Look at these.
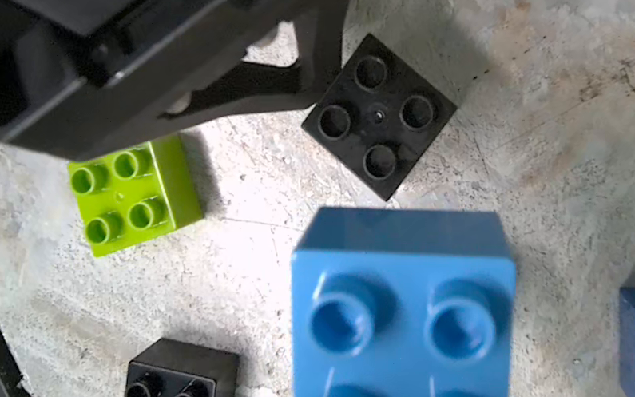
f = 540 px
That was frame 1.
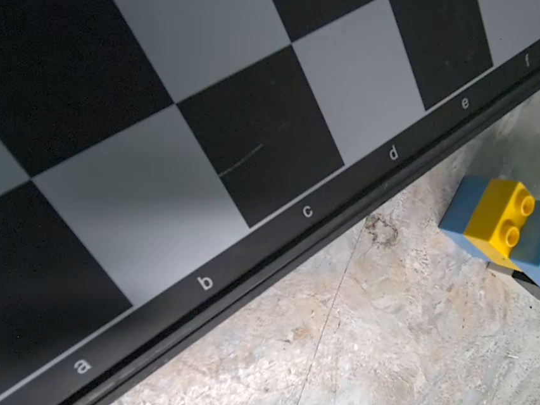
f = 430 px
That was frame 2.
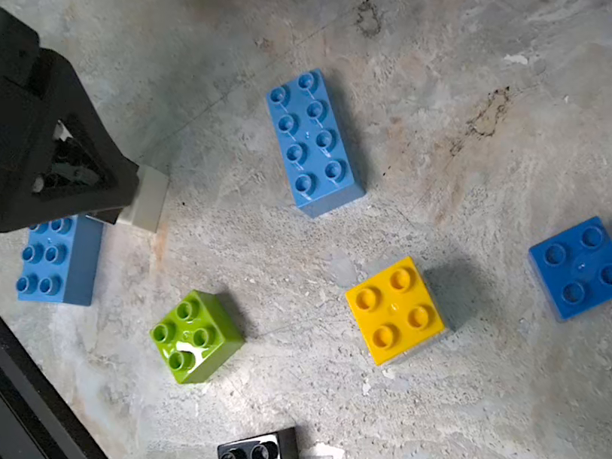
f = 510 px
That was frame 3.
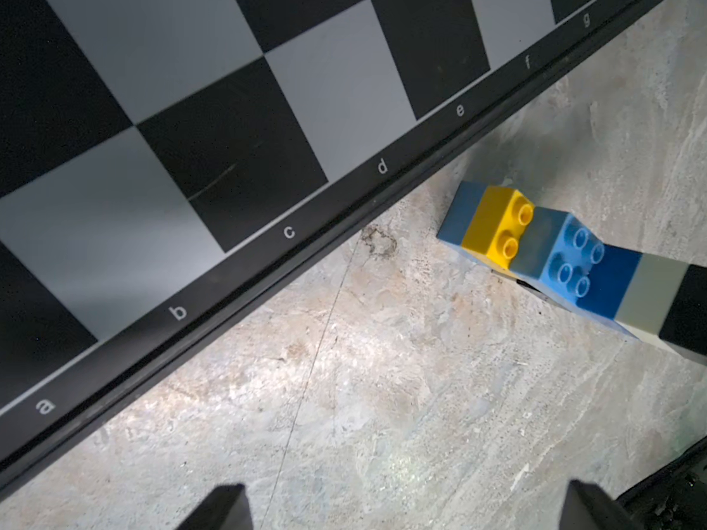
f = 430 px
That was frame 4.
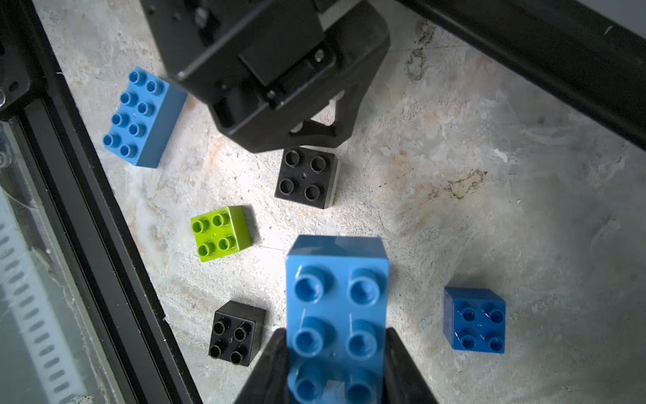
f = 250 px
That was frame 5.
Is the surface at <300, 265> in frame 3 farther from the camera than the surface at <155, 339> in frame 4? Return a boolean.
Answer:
True
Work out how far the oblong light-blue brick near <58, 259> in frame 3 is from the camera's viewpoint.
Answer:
Approximately 290 millimetres.
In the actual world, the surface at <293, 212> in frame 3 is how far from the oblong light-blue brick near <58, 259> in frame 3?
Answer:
Approximately 129 millimetres.
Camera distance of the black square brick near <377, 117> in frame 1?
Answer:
Approximately 171 millimetres.
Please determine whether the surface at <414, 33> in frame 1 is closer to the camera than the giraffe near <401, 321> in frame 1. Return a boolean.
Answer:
False
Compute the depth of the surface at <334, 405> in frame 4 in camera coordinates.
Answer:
Approximately 215 millimetres.
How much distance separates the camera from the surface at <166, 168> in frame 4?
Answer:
Approximately 124 millimetres.
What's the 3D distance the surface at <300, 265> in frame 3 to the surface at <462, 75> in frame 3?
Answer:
Approximately 119 millimetres.
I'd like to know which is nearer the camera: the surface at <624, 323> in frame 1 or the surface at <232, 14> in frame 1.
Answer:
The surface at <232, 14> in frame 1.
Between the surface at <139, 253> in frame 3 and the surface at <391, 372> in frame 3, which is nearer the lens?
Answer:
The surface at <391, 372> in frame 3.
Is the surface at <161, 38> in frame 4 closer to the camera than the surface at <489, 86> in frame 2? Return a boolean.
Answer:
True
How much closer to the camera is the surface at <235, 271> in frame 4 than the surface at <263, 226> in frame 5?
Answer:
54 millimetres.
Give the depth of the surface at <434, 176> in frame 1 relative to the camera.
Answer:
Approximately 180 millimetres.
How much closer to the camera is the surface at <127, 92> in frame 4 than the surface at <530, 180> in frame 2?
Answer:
117 millimetres.
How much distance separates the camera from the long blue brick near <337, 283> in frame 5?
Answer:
Approximately 73 millimetres.
